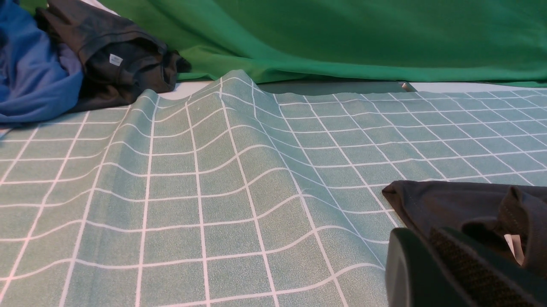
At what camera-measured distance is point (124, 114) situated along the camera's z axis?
19.65 inches

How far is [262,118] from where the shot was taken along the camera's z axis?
1.627 feet

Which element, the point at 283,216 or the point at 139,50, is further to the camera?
the point at 139,50

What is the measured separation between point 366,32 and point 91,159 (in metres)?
0.451

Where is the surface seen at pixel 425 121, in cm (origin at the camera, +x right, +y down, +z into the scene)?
(21.2, -5.2, 54.2)

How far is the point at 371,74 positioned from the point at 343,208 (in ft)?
1.141

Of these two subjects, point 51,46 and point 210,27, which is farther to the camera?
point 210,27

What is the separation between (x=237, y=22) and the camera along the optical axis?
0.598 meters

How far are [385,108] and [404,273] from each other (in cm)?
49.9

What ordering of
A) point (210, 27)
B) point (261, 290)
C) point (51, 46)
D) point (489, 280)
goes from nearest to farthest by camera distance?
point (489, 280) < point (261, 290) < point (51, 46) < point (210, 27)

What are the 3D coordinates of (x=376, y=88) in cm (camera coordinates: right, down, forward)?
(16.5, -11.2, 62.7)

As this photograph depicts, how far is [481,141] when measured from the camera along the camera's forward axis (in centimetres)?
50.3

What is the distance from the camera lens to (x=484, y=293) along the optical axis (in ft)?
0.273

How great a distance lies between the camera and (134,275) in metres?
0.290

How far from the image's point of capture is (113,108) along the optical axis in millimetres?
510

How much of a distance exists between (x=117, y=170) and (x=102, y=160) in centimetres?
2.2

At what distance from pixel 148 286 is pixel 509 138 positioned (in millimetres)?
483

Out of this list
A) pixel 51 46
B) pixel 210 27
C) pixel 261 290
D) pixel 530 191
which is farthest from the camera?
pixel 210 27

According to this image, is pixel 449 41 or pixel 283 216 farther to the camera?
pixel 449 41

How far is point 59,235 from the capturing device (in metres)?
0.311

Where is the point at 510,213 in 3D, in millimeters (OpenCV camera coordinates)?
(184, 44, 303)

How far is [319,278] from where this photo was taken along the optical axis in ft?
0.957

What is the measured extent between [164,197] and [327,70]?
1.211ft
